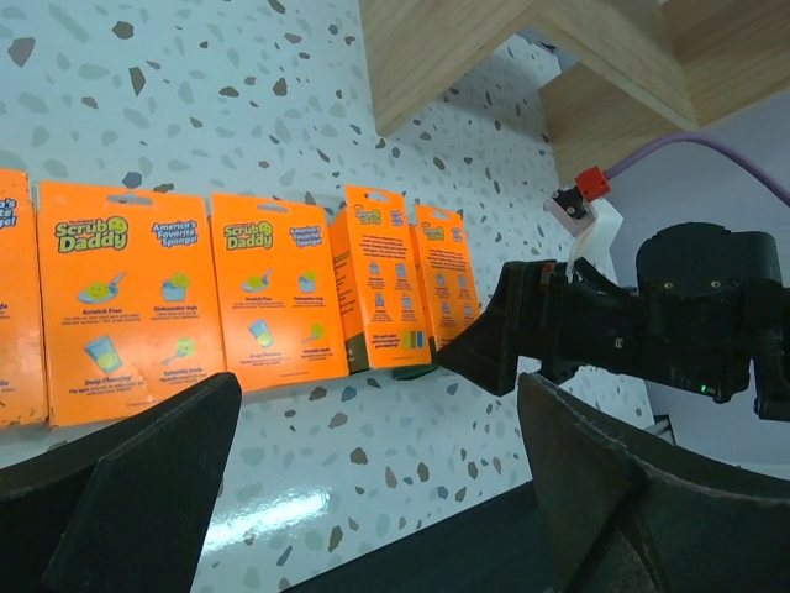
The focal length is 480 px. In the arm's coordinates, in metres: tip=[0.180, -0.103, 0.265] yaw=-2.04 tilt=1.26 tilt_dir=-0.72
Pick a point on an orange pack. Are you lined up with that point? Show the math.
Orange pack: pixel (132, 334)
Spot straight below the gripper: (165, 428)
Gap right in the picture ≈ -0.037 m
Gap up in the picture ≈ 0.053 m
Picture right, in the arm's axes = (cos(yaw), sin(yaw)) = (cos(-2.04), sin(-2.04)) = (-0.452, -0.892)
Picture up, in the arm's axes = (-sin(yaw), cos(yaw)) = (0.892, -0.452)
Move = gap right × picture right + gap up × picture up = -0.037 × (-0.452, -0.892) + 0.053 × (0.892, -0.452) = (0.064, 0.009) m
Target = tip + move = (0.180, -0.103) + (0.064, 0.009) = (0.244, -0.094) m
Length of the move = √(0.064² + 0.009²) = 0.065 m
Lined up (within 0.02 m)? 0.065 ≥ 0.02, so no
